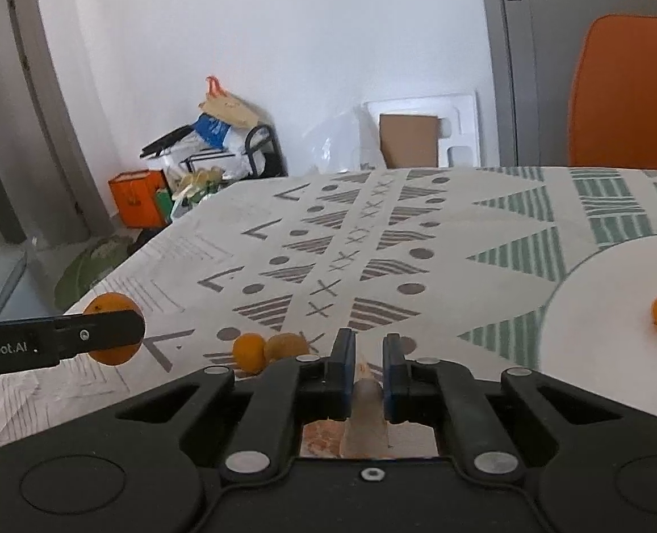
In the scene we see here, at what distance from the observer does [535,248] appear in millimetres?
290

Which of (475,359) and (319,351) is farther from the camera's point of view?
(319,351)

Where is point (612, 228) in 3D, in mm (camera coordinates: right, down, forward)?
(225, -28, 281)

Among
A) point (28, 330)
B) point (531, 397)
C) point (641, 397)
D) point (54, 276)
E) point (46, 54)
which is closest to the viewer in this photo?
point (531, 397)

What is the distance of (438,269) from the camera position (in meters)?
0.30

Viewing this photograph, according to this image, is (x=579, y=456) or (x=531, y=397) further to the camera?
(x=531, y=397)

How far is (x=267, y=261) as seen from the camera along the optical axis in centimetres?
37.2

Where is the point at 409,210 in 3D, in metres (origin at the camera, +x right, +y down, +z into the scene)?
(0.074, -0.051, 0.383)

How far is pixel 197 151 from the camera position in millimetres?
1828

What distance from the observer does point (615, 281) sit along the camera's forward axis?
0.21 meters

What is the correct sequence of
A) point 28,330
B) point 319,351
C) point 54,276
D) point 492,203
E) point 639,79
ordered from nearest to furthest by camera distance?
point 28,330, point 319,351, point 492,203, point 639,79, point 54,276

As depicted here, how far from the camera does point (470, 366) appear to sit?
222 mm

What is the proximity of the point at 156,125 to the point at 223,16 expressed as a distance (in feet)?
2.55

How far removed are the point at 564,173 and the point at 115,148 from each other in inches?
105.41

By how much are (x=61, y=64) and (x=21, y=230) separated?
134.2 centimetres

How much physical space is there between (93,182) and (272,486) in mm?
2795

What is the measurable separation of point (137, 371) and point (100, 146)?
2.57 m

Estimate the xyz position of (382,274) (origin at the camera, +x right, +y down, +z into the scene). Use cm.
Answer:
(3.9, 0.6, 30.9)

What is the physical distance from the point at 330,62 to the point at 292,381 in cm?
173.4

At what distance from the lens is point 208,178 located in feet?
6.06

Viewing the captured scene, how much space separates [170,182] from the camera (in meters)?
1.98

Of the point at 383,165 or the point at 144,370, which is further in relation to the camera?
the point at 383,165

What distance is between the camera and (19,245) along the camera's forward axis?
2596mm
